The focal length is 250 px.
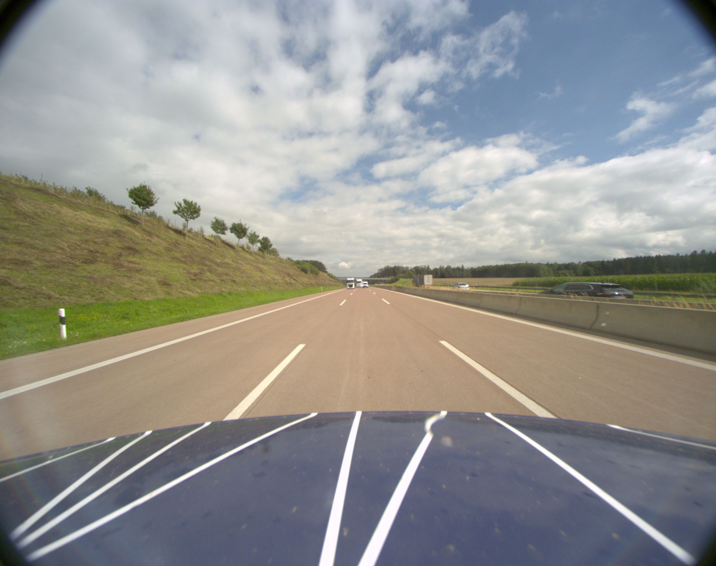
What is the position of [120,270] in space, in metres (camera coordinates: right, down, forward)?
(-16.26, -1.08, 17.14)

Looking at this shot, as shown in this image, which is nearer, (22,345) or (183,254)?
(22,345)

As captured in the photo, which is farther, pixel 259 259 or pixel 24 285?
pixel 259 259

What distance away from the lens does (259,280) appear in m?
37.9

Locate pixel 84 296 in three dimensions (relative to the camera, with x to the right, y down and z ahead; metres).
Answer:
(-14.01, 0.56, 12.82)

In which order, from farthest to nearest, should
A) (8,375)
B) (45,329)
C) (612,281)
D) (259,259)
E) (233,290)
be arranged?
1. (259,259)
2. (612,281)
3. (233,290)
4. (45,329)
5. (8,375)

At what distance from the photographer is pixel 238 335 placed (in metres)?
8.58

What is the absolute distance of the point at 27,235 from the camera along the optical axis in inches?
570

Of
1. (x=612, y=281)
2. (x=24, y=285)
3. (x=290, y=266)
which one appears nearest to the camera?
(x=24, y=285)

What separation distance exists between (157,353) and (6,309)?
9.08m

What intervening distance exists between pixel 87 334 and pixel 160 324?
7.36 feet

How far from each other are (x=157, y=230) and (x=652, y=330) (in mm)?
40945

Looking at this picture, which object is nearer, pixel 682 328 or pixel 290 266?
pixel 682 328

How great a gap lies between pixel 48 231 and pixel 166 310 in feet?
32.1

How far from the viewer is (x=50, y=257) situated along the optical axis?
13.9 m

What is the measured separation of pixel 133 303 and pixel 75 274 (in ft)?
10.5

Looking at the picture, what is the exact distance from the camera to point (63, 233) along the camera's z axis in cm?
1704

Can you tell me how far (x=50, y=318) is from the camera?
33.8 feet

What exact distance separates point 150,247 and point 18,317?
55.8 ft

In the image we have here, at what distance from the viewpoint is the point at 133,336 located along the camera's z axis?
8.93 m

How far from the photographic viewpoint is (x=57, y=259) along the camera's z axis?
14.0 meters

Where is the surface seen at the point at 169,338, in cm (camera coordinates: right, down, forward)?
(-645, 177, 852)

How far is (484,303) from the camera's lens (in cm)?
1380
